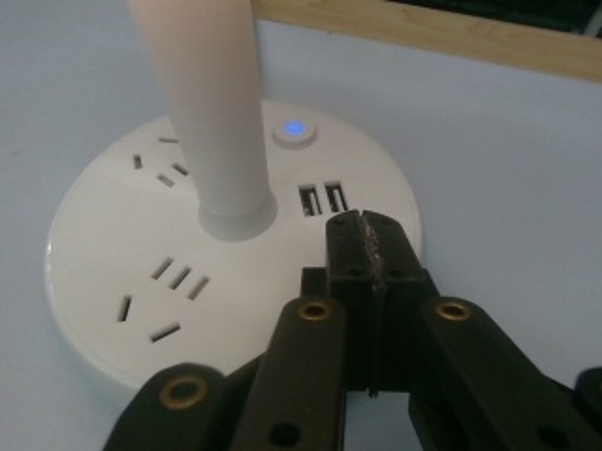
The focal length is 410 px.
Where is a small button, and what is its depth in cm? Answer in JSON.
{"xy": [296, 130], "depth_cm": 15.0}
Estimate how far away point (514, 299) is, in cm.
15.0
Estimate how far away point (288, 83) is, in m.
0.221
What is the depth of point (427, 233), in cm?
16.6
